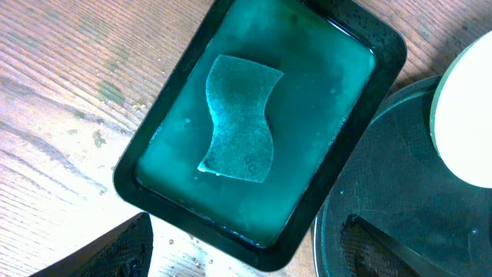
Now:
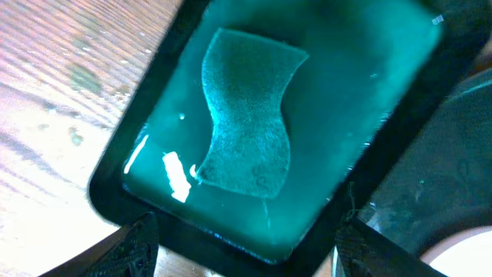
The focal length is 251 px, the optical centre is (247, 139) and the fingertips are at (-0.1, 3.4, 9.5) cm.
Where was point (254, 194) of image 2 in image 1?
[247, 179]
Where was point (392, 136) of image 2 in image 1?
[349, 133]
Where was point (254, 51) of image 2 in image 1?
[245, 70]
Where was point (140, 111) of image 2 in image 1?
[156, 116]
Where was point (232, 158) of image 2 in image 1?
[229, 150]
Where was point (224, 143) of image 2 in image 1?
[223, 139]
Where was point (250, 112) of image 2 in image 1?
[242, 114]
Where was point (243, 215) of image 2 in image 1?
[237, 202]
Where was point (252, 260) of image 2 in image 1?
[245, 243]
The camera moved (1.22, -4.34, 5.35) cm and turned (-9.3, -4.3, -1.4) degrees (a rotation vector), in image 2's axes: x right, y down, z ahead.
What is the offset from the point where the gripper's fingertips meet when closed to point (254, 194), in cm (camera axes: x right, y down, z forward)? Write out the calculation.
In image 1: (247, 179)
Lens distortion: small
Corrected for the turn = (247, 179) rotated by (9.3, 4.3, 1.4) degrees = (265, 138)
Disparity in y = 138 − 194 = -56 px
Pixels from centre = 138 − 139 = -1 px
Depth = (focal length × move down − pixels from centre × move ahead) ÷ disparity = (251 × (-4.34) − (-1) × 5.35) ÷ (-56) = (-1089.34 − (-5.35)) ÷ (-56) = -1083.99 ÷ (-56) = 19.4 cm
Right of the camera = (x − centre x) × depth ÷ focal length = (254 − 247) × 19.4 ÷ 251 = 0.5 cm
Down from the camera = (y − centre y) × depth ÷ focal length = (194 − 139) × 19.4 ÷ 251 = 4.3 cm
From the fingertips = (right, down, depth) − fingertips = (0.5, 4.3, 19.4) − (-0.1, 3.4, 9.5) = (0.6, 0.9, 9.9) cm
Between the fingers? no
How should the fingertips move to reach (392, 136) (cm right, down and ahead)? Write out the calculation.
In image 1: (349, 133)
Lens distortion: small
Corrected for the turn = (349, 133) rotated by (9.3, 4.3, 1.4) degrees = (374, 94)
Disparity in y = 94 − 136 = -42 px
Pixels from centre = 94 − 139 = -45 px
Depth = (focal length × move down − pixels from centre × move ahead) ÷ disparity = (251 × (-4.34) − (-45) × 5.35) ÷ (-42) = (-1089.34 − (-240.75)) ÷ (-42) = -848.59 ÷ (-42) = 20.2 cm
Right of the camera = (x − centre x) × depth ÷ focal length = (392 − 247) × 20.2 ÷ 251 = 11.7 cm
Down from the camera = (y − centre y) × depth ÷ focal length = (136 − 139) × 20.2 ÷ 251 = -0.2 cm
From the fingertips = (right, down, depth) − fingertips = (11.7, -0.2, 20.2) − (-0.1, 3.4, 9.5) = (11.8, -3.6, 10.7) cm
Between the fingers? no
